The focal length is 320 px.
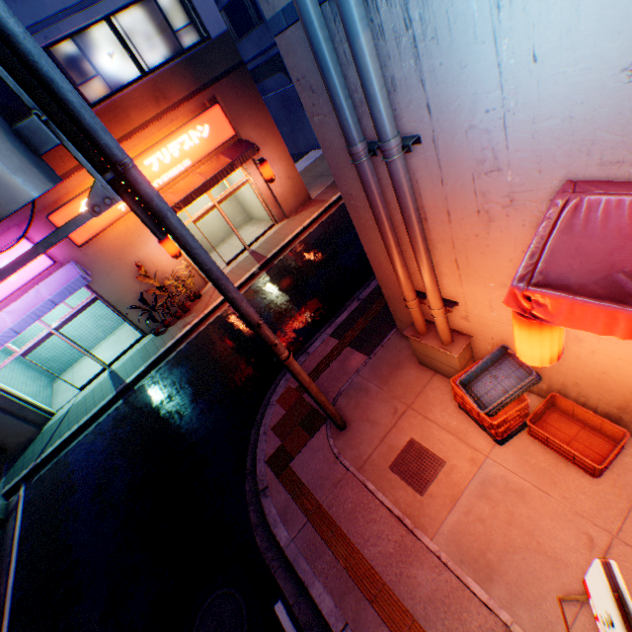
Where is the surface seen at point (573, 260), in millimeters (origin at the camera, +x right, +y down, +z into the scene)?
(2008, -436, 2467)

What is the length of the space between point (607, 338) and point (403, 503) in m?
3.57

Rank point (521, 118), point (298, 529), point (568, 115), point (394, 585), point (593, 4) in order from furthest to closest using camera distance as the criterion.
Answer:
point (298, 529), point (394, 585), point (521, 118), point (568, 115), point (593, 4)

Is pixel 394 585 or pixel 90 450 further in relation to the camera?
pixel 90 450

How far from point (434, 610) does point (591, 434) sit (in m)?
3.20

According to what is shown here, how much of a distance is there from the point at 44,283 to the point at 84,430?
16.6 ft

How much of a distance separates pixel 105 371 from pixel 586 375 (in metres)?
14.6

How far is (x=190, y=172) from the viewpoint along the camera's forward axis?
12320mm

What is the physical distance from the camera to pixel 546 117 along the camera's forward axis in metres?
2.45

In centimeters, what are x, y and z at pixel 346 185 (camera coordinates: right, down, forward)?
(45, -197, 476)

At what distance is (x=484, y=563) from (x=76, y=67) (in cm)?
1546

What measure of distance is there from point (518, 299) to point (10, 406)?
599 inches

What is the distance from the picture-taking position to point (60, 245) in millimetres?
10469

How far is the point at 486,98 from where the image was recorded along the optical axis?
2648 mm

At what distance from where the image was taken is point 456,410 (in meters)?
5.55

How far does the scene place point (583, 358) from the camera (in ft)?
12.9

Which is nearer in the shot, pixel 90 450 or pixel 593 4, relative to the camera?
pixel 593 4

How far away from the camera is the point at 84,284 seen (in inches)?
412

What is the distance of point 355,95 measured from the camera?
3.52m

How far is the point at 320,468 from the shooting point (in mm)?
5918

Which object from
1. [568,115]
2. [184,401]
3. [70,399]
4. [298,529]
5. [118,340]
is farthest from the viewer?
[118,340]

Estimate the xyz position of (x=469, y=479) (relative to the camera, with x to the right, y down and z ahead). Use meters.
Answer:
(2.32, 2.47, 4.77)
